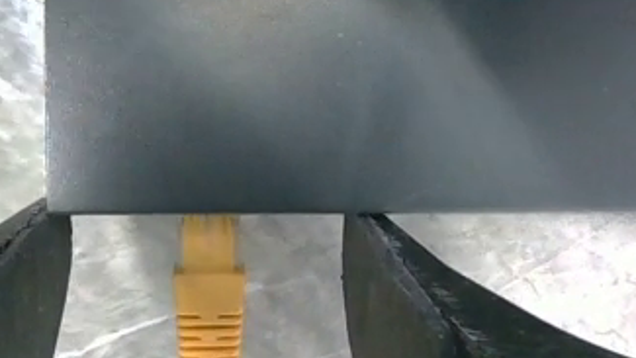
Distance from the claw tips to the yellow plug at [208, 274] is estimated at 16 mm.
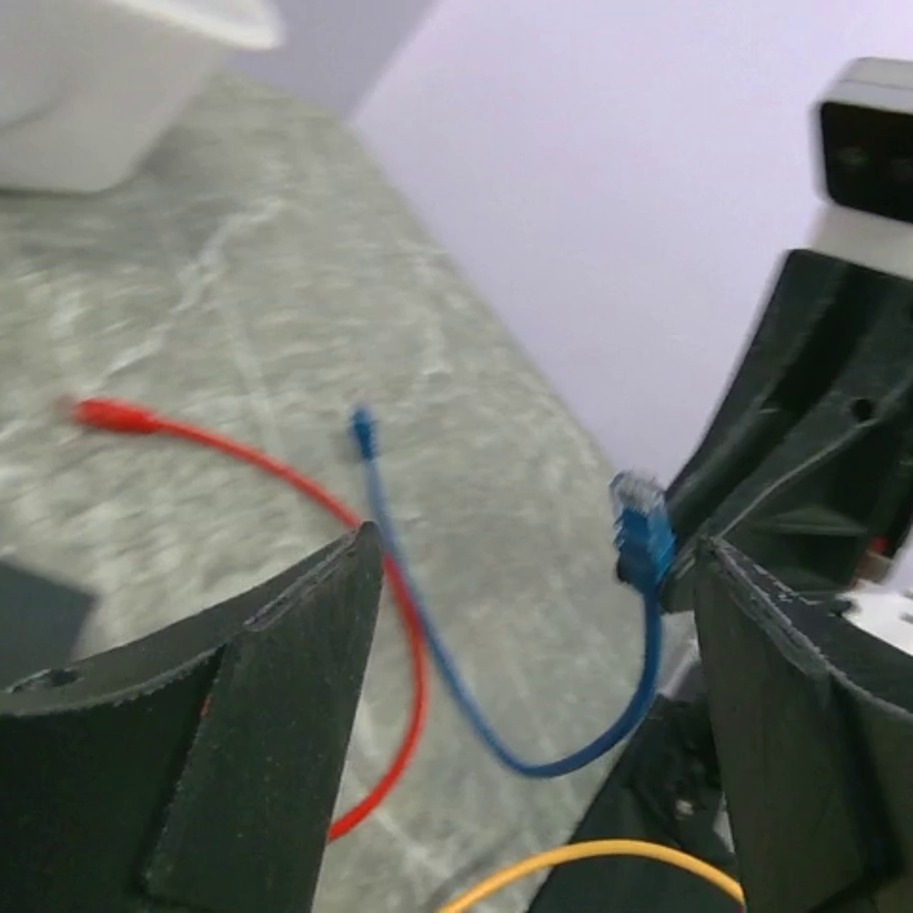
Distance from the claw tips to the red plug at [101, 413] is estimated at 294 mm.
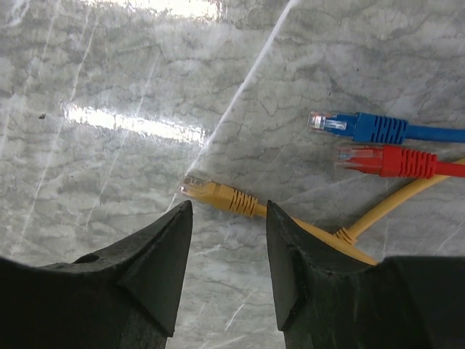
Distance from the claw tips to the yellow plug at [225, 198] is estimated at 6 mm.
